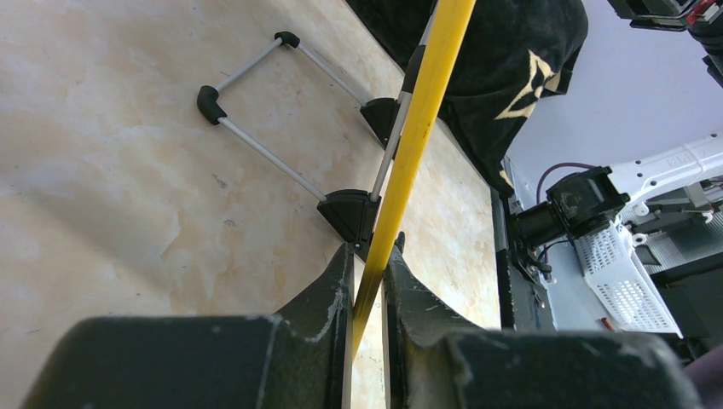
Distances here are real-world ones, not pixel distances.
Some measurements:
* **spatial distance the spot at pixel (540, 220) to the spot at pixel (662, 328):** 58.9 centimeters
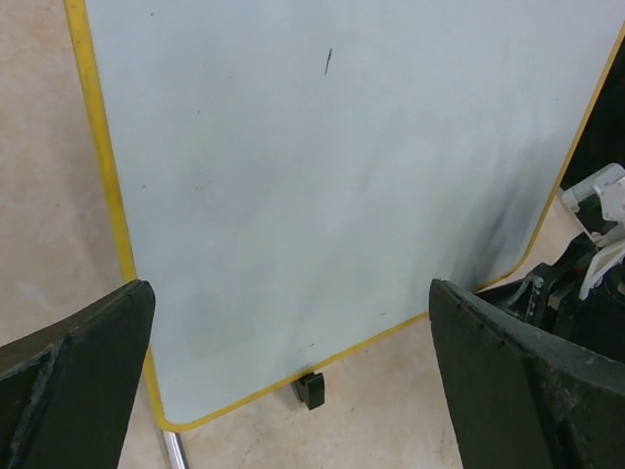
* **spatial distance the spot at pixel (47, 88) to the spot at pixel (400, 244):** 29.9 centimeters
